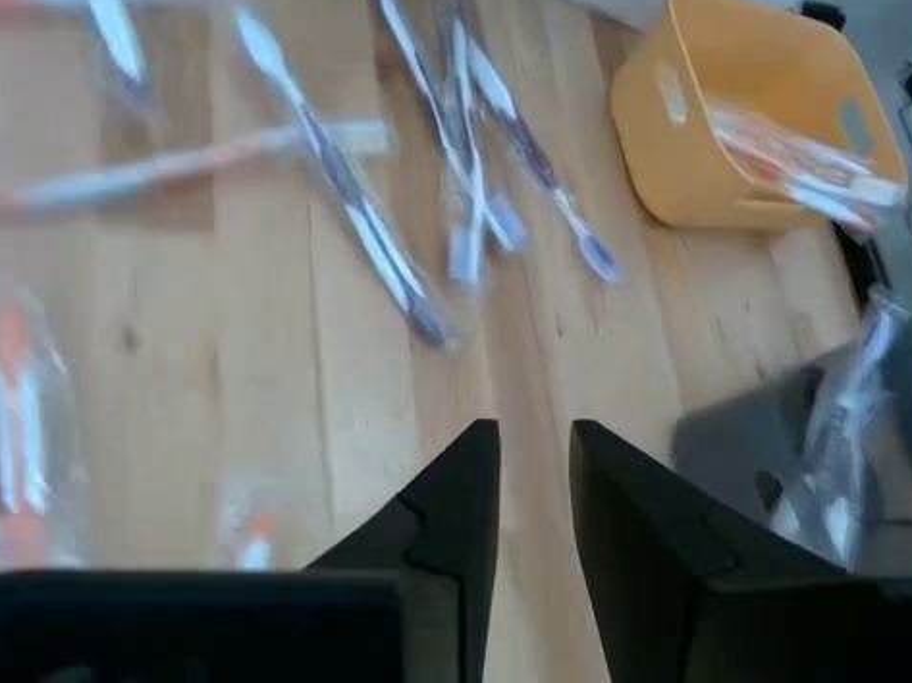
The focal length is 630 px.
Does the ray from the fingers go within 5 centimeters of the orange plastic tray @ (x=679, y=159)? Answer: no
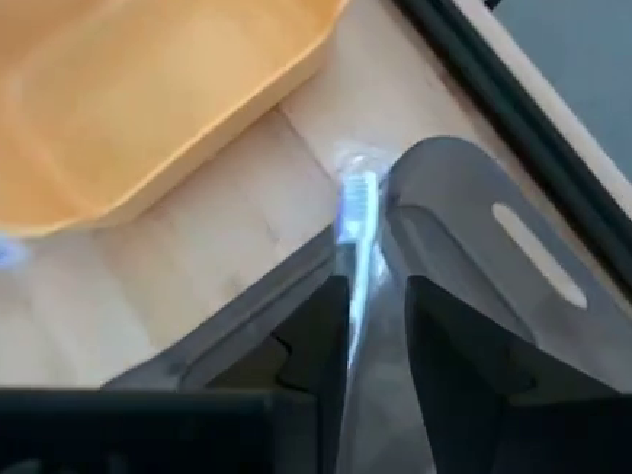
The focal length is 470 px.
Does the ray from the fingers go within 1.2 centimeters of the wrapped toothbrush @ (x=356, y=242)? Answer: no
